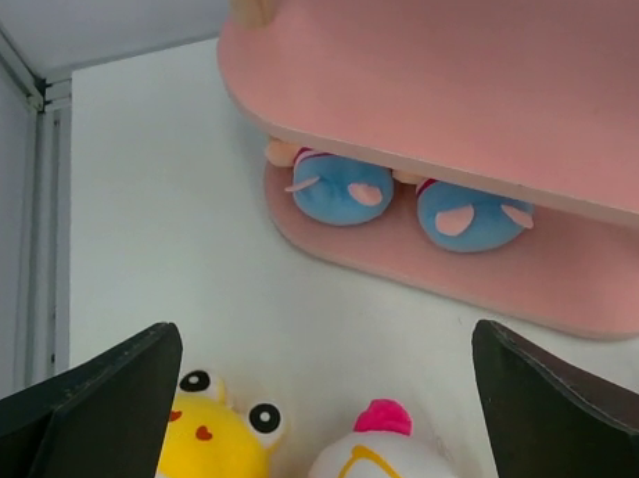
If the gripper swept sideways toward the yellow toy, which of its sides, left or right, would the gripper reach last, as seen from the camera? -> Left.
Suppose a grasp at the current spot misses the yellow toy. Seen from the camera, which side of the empty grasp is the yellow toy on, left or right? -> Left.
